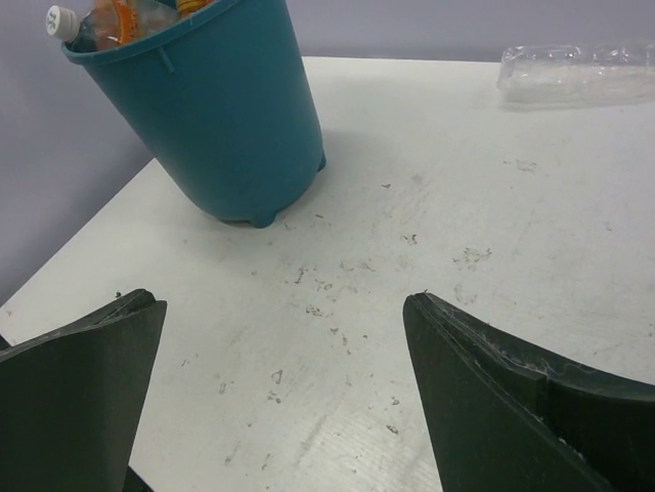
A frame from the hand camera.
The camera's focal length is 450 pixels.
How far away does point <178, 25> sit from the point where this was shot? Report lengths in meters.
Estimated at 0.365 meters.
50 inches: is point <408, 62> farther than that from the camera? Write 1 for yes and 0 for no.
0
